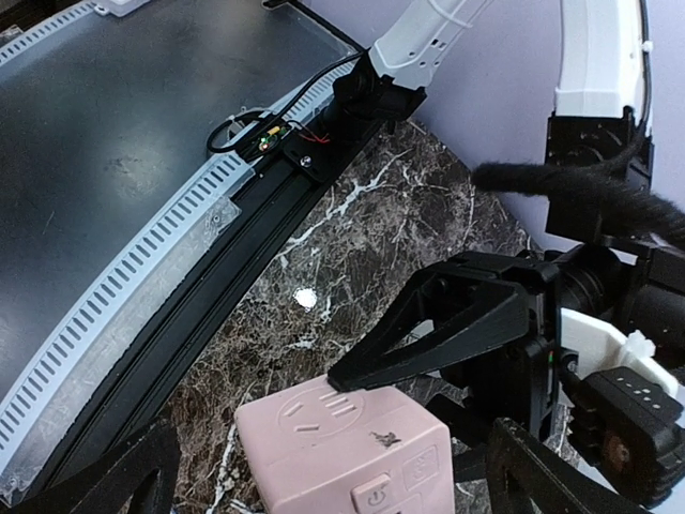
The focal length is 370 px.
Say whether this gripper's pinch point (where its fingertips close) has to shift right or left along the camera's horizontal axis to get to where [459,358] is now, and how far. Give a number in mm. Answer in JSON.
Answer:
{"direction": "right", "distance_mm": 47}

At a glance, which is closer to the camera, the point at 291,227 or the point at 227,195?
the point at 227,195

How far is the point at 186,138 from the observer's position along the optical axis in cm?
39.7

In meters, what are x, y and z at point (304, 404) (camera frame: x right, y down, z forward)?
(-0.010, 0.052, 0.123)

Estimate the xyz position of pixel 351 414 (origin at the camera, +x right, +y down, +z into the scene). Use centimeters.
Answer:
(0.6, 5.1, 11.2)

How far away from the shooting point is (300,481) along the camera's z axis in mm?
87

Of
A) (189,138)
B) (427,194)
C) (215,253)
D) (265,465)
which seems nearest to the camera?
(265,465)

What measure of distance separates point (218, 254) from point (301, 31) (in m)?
0.426

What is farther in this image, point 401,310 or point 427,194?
point 427,194

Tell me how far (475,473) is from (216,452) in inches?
10.29

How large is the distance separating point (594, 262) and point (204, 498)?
14.95 inches

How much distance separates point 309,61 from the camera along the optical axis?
52.9 cm

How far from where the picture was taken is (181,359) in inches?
12.92

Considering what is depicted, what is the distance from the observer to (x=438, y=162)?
58.4cm

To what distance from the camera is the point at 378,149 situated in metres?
0.528

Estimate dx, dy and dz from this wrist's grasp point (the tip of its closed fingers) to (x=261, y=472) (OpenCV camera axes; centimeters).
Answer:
(-2.1, 1.0, -0.1)

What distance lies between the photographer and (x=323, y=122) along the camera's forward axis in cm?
46.5

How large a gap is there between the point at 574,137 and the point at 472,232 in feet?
1.312

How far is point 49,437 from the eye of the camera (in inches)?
9.49

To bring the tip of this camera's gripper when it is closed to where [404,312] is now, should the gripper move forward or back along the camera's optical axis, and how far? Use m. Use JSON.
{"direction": "forward", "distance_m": 0.069}

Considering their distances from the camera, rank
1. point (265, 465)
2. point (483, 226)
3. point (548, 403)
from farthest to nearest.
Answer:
1. point (483, 226)
2. point (548, 403)
3. point (265, 465)

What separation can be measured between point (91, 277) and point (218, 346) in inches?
5.78

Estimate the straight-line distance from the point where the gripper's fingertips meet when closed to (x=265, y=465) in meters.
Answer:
0.022

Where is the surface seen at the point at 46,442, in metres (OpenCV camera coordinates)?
(-0.264, 0.171, 0.238)

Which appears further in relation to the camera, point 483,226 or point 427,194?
point 483,226

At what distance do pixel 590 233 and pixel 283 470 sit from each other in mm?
188

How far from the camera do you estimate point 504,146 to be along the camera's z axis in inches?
22.88
